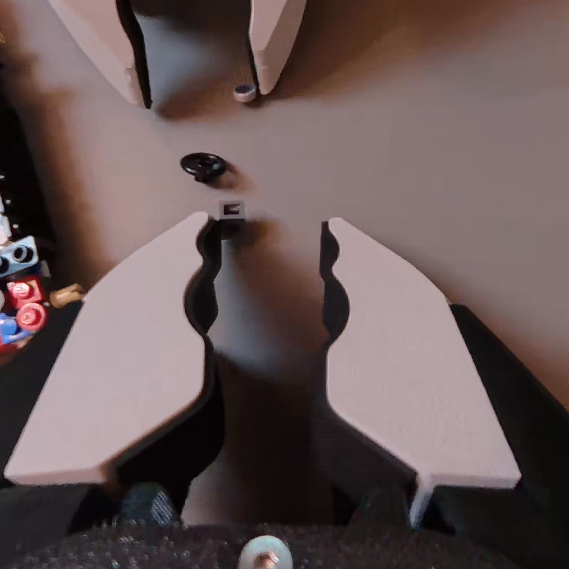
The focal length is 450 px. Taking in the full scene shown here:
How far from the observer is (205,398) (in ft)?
0.241

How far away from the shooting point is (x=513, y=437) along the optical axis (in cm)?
7.0

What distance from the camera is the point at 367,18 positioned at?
0.515 ft

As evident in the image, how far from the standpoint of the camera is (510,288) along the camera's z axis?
5.70 inches

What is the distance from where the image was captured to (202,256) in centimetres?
10.8

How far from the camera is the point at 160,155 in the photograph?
0.503 ft

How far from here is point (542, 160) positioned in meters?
0.149
